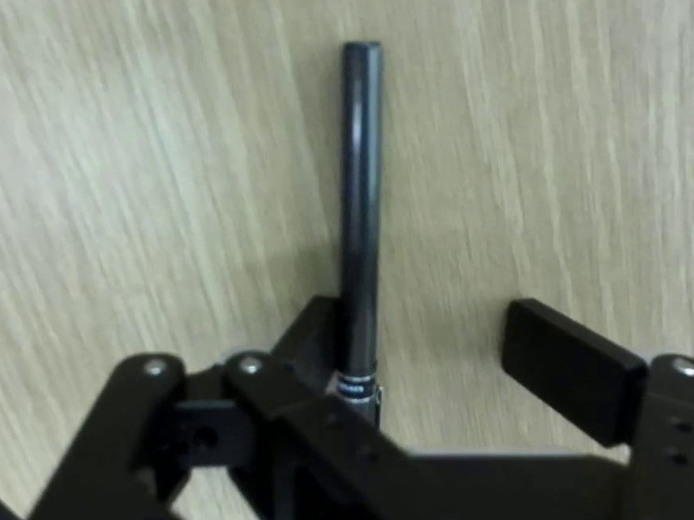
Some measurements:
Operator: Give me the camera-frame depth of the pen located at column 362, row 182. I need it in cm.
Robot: 13.9 cm
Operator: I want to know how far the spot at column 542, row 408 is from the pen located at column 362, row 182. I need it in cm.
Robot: 8.8 cm
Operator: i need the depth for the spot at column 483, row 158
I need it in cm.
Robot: 14.4 cm
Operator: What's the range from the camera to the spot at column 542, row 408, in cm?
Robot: 17.3 cm
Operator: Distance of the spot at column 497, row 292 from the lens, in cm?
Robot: 15.8 cm
